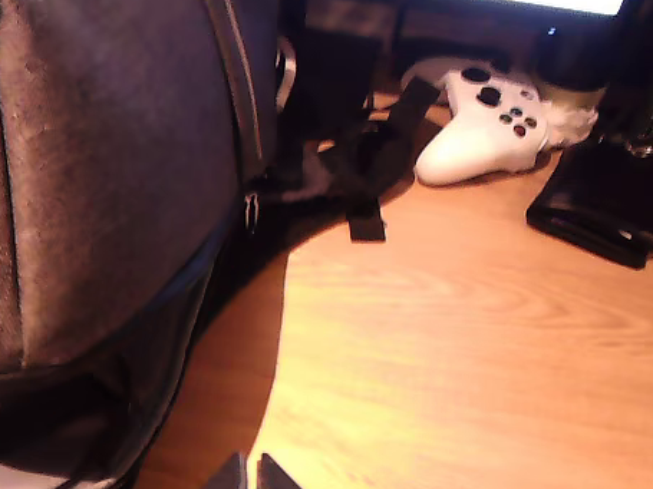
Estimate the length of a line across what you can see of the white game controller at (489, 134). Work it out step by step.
Real size ≈ 7.7 cm
Edges: (449, 122), (541, 150)
Size in the image = sqrt((541 - 449)^2 + (150 - 122)^2) = 96 px
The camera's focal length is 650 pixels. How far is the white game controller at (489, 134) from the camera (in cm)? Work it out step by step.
Depth = focal length * real size / size in the image = 650 * 7.7 / 96 = 52.1 cm
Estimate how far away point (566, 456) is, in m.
0.384
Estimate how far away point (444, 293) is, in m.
0.463
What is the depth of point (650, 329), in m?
0.442
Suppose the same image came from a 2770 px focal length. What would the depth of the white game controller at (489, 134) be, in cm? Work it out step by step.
Depth = focal length * real size / size in the image = 2770 * 7.7 / 96 = 222.2 cm
